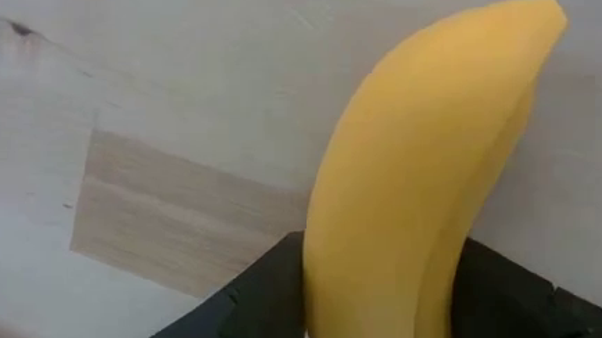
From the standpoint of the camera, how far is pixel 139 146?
0.121 metres

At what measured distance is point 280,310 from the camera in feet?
0.240

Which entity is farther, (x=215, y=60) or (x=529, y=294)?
(x=215, y=60)

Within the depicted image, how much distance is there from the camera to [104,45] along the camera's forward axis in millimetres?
118

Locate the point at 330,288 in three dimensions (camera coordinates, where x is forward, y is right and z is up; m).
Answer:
(0.086, 0.006, -0.023)

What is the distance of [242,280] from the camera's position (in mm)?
78

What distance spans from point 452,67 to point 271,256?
4.9cm

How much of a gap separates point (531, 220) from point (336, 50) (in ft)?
0.203

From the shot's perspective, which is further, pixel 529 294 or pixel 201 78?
pixel 201 78

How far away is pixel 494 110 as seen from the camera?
0.075 metres

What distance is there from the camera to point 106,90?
120 mm

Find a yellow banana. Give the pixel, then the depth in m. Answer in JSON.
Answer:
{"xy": [419, 182], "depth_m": 0.078}

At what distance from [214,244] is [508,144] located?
78 mm

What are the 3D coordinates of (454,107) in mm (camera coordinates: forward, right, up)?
(75, 26, 10)

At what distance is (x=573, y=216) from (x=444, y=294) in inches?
1.63

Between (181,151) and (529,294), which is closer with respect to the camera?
(529,294)

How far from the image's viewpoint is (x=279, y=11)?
10.7cm

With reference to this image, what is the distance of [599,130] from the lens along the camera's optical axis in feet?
0.318
